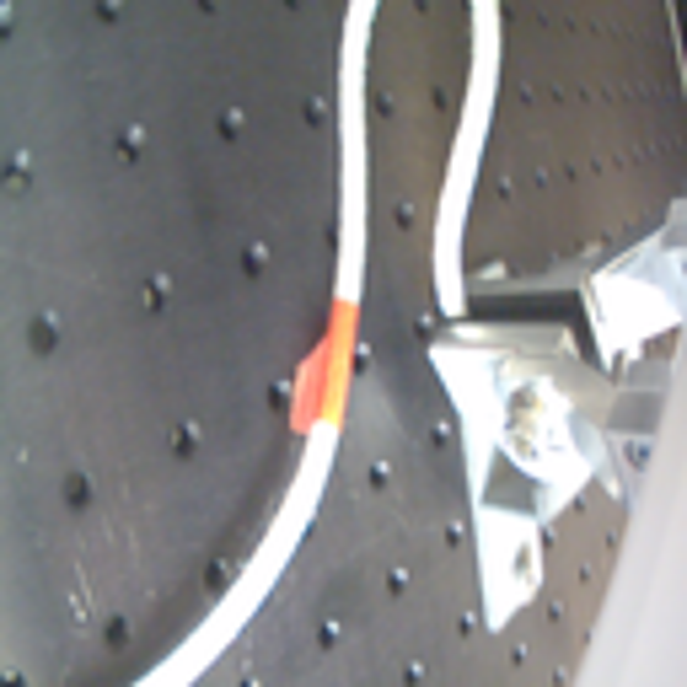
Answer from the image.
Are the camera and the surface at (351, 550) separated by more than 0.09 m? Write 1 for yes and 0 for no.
1
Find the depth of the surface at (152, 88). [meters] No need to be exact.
0.12
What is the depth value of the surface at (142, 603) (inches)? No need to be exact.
4
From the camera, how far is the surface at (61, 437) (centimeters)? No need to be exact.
10
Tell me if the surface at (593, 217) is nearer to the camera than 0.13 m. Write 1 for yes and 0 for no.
0
